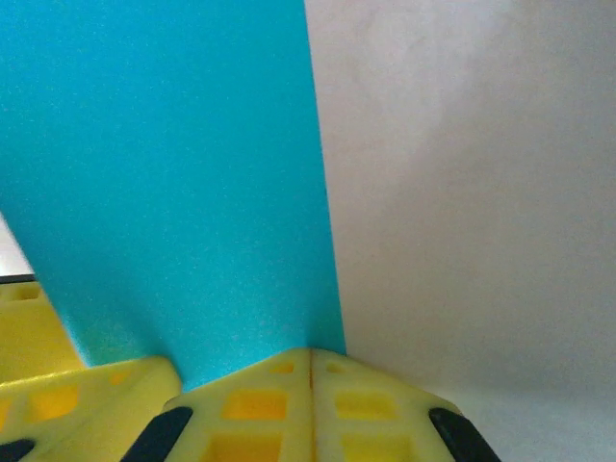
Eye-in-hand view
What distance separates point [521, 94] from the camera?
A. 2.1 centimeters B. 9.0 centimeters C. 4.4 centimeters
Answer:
C
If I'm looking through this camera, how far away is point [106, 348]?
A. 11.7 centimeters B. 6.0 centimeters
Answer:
A
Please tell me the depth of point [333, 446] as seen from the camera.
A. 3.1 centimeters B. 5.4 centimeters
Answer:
B
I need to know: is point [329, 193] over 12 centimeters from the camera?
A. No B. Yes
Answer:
A
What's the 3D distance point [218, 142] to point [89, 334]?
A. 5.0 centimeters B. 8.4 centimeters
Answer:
B
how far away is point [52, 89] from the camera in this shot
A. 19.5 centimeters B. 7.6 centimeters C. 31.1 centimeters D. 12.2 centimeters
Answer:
B
